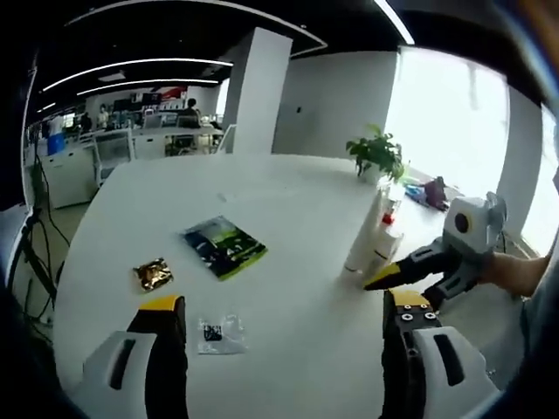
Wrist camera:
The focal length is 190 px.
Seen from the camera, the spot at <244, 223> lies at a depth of 43 cm.
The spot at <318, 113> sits 291 cm from the camera.
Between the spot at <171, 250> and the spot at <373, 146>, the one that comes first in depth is the spot at <171, 250>.
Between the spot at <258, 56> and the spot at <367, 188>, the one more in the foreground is the spot at <367, 188>.
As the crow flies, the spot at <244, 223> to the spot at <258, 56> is 295 cm.
